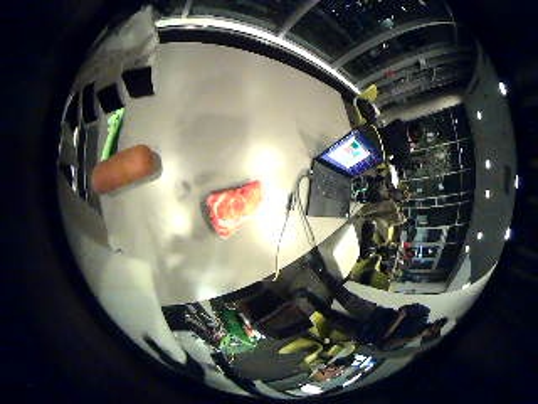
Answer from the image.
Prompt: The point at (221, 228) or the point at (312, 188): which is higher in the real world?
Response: the point at (221, 228)

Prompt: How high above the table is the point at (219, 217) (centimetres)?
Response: 6 cm

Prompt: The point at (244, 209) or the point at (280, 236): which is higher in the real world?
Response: the point at (244, 209)

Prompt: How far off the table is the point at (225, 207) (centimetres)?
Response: 6 cm

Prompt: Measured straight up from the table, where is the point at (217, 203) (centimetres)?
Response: 5 cm

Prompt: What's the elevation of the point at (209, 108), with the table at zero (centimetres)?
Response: 0 cm

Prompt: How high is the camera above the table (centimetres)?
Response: 38 cm

